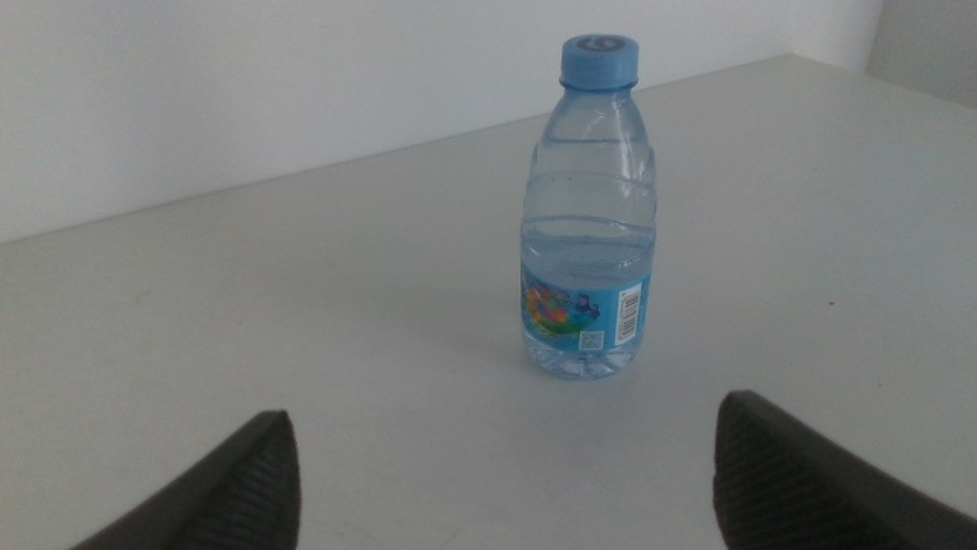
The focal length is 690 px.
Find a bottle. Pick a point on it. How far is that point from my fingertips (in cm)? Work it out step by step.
Where the fingertips would meet: at (517, 444), depth ~ 11.9 cm
Bottle: at (588, 207), depth ~ 31.1 cm
Ahead = object depth - fingertip depth = 31.1 - 11.9 = 19.2 cm
Right of the fingertips ~ 3.8 cm
Down from the fingertips ~ -6.1 cm
Distance = sqrt(ahead**2 + right**2 + down**2) = sqrt(19.2**2 + 3.8**2 + (-6.1)**2) = 20.5 cm
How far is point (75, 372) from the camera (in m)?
0.370
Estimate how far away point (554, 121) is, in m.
0.307
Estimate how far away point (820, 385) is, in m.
0.350
